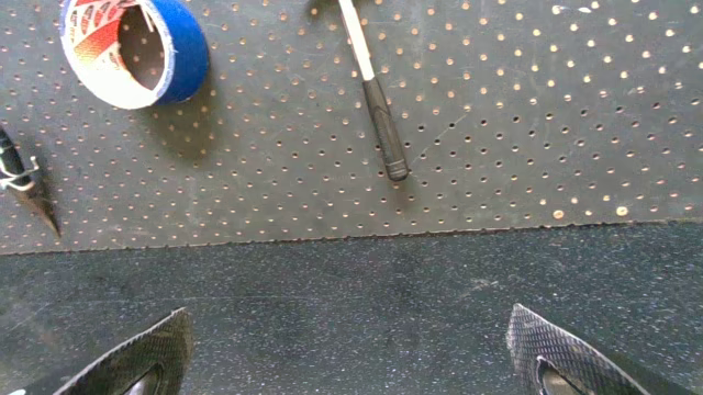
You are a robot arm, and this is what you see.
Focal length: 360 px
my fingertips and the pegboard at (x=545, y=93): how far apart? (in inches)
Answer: 10.3 inches
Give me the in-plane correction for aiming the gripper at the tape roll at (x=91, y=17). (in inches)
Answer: Left 8.4 inches / up 2.7 inches
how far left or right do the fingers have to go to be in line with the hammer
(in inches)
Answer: Right 1.3 inches
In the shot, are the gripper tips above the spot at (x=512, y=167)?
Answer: No
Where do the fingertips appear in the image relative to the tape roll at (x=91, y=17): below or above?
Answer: Below
